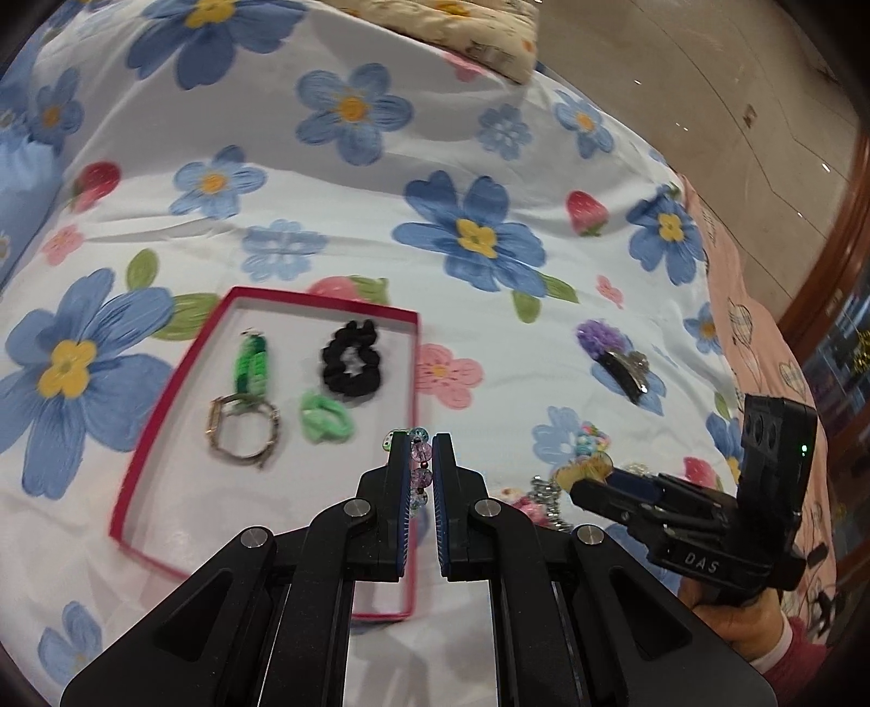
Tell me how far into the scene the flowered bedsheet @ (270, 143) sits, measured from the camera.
38.3 cm or so.
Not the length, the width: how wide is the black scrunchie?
5.3 cm or so.
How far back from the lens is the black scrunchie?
Maybe 28.6 cm.
